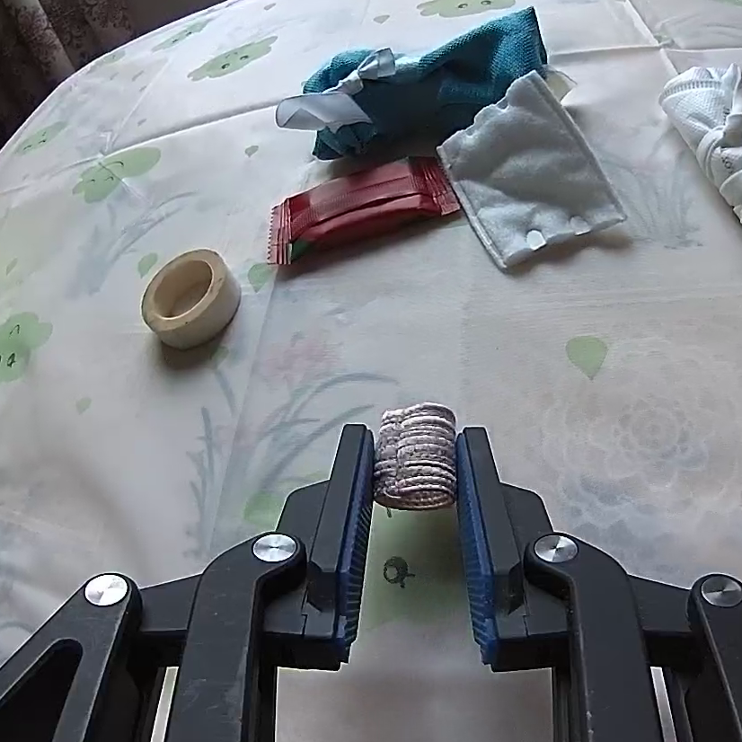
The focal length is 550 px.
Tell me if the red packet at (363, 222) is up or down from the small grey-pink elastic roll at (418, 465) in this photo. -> up
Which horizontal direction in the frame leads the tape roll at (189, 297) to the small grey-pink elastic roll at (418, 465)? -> right
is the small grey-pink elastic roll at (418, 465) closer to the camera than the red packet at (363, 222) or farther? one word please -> closer
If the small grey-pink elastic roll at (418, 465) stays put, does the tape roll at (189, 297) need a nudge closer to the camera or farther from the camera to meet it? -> closer
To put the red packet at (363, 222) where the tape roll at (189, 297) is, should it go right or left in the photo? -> left
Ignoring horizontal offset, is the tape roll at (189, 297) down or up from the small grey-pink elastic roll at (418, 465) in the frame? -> up
